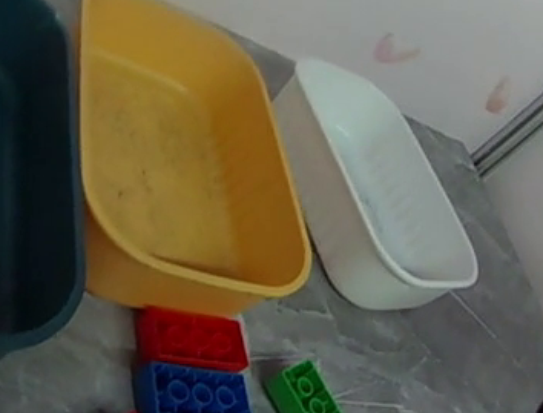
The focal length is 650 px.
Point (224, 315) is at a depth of 40 centimetres.
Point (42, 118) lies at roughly 37 centimetres from the camera.
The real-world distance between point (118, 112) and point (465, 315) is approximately 41 centimetres.
